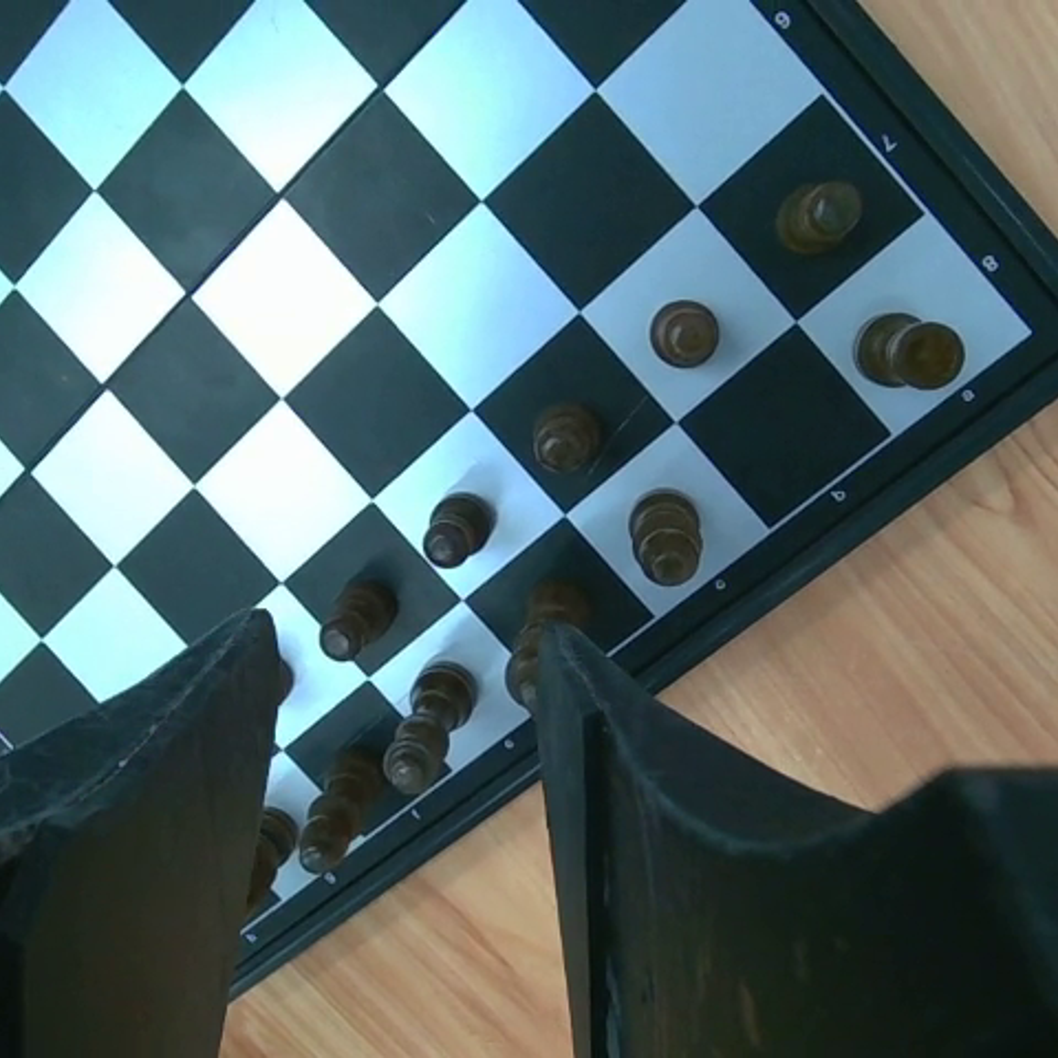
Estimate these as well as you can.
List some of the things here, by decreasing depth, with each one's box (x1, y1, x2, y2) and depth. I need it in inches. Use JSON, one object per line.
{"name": "dark brown chess piece", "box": [320, 580, 397, 661], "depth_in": 9.6}
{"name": "dark brown chess piece", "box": [384, 661, 476, 796], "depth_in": 9.6}
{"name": "dark brown chess piece", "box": [298, 745, 384, 875], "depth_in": 9.4}
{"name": "dark brown chess piece", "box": [423, 494, 494, 569], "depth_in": 8.9}
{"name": "dark brown chess piece", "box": [628, 489, 703, 586], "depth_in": 8.4}
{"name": "dark brown chess piece", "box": [531, 403, 602, 474], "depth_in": 8.4}
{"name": "dark brown chess piece", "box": [650, 300, 719, 368], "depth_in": 7.8}
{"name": "dark brown chess piece", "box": [855, 313, 965, 390], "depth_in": 7.6}
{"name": "dark brown chess piece", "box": [776, 181, 862, 256], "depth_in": 7.5}

